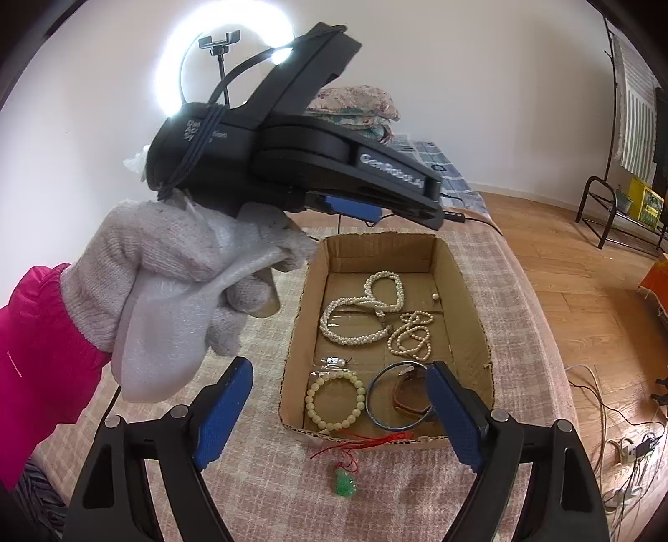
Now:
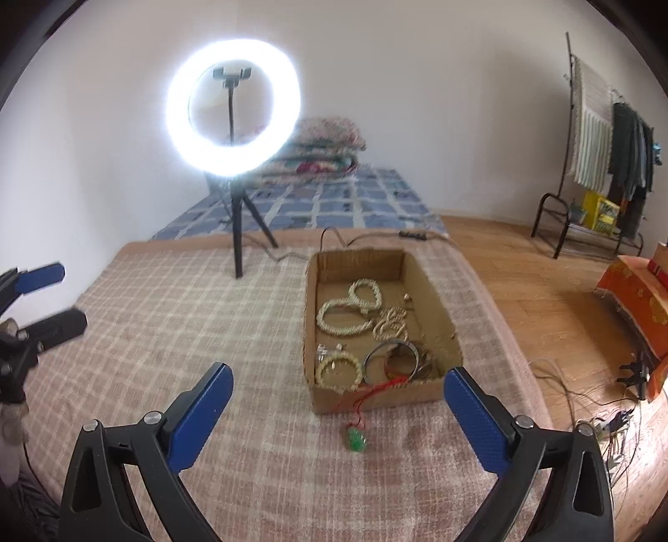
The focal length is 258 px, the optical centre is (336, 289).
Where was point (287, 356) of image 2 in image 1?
[278, 368]
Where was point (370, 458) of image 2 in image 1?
[357, 507]
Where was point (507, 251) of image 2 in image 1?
[551, 236]
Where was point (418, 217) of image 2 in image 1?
[457, 194]
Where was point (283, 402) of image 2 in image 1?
[267, 425]
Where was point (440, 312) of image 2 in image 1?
[475, 327]
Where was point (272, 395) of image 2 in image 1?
[255, 416]
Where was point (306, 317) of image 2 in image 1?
[297, 326]
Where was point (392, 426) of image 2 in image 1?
[391, 472]
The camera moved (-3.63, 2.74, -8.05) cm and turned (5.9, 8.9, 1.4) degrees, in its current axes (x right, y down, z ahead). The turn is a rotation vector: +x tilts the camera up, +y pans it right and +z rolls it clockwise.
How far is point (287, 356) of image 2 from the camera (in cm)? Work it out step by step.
Match in image 1: (278, 368)
Lens distortion: small
Without the rotation = (278, 368) rotated by (-5.9, -8.9, -1.4) degrees = (233, 405)
Shift in x = 233 - 287 = -54 px
Pixels from centre = 233 - 336 = -103 px
Depth = (focal length · move right - pixels from centre · move ahead) / shift = (258 · (-3.63) - (-103) · (-8.05)) / (-54) = (-936.54 - 829.15) / (-54) = -1765.69 / (-54) = 32.7 cm
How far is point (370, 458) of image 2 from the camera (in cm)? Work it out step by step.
Match in image 1: (357, 507)
Lens distortion: too large to triangulate
Depth by eye ≈ 22.1 cm
